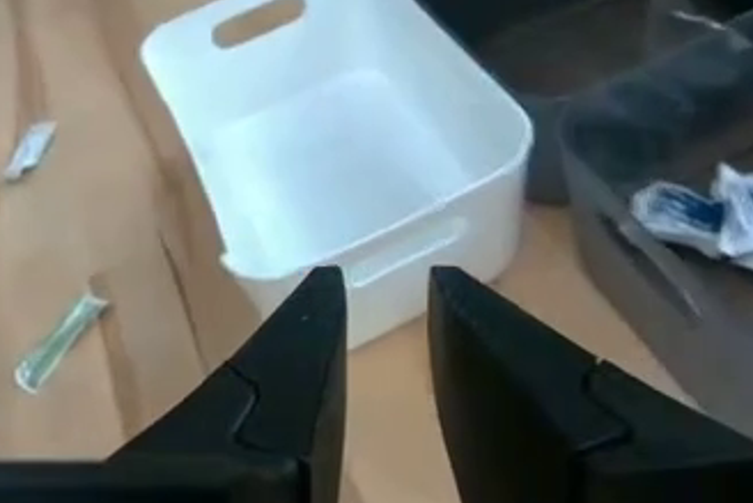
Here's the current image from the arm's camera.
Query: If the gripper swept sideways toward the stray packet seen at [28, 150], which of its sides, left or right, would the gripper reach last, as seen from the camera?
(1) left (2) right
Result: 1
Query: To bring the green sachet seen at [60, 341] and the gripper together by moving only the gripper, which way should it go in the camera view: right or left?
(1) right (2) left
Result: 2
